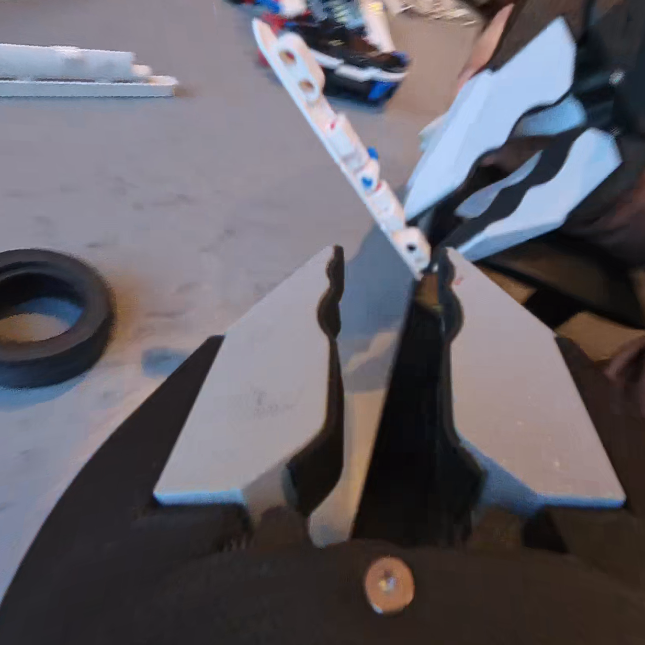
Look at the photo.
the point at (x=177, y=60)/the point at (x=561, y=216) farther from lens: the point at (x=177, y=60)
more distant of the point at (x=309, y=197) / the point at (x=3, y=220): the point at (x=309, y=197)
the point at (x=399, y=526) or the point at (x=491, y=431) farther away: the point at (x=399, y=526)
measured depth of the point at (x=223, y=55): 295 mm
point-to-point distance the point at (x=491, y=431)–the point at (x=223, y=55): 319 mm
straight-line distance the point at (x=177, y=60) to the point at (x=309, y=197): 122 mm
